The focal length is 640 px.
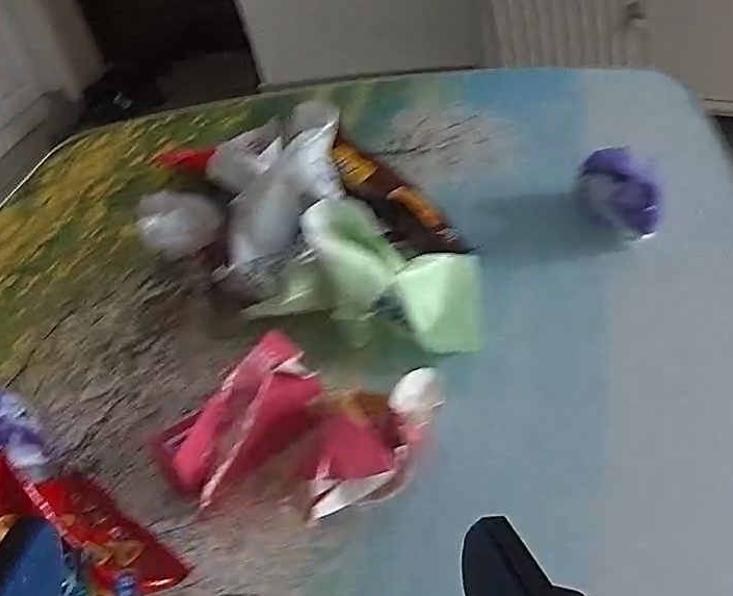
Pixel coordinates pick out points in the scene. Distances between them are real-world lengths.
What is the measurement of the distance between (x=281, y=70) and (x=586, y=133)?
4.432 ft

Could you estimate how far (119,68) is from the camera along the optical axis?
6.804 ft

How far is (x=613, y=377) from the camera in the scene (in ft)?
0.806

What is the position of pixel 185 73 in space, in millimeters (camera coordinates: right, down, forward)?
(-616, -812, 2124)

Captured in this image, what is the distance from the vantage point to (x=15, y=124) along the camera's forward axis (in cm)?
209.2

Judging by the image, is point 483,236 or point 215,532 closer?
point 215,532

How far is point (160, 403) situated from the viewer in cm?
28.3

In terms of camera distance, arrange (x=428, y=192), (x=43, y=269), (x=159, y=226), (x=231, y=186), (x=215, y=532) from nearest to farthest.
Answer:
(x=215, y=532)
(x=159, y=226)
(x=231, y=186)
(x=428, y=192)
(x=43, y=269)

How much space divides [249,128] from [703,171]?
33.7cm

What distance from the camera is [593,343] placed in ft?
0.854

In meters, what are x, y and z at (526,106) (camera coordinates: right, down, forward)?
(0.116, -0.135, 0.431)

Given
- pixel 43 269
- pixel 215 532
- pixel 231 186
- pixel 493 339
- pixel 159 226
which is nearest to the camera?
pixel 215 532

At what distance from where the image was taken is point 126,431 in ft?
0.896

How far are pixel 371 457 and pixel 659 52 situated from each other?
1.114 meters

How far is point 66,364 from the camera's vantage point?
319mm

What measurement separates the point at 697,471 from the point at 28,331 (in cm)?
36.2

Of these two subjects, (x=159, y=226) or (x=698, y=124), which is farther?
(x=698, y=124)

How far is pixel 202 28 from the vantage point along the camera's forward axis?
2162mm

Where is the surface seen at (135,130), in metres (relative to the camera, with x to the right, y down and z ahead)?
(-0.211, -0.161, 0.560)

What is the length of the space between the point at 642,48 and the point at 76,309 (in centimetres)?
107.5

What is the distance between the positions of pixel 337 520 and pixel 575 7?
1079 mm

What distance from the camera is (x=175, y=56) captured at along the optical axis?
227.3 centimetres

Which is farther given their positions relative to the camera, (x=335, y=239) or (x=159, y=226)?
(x=159, y=226)
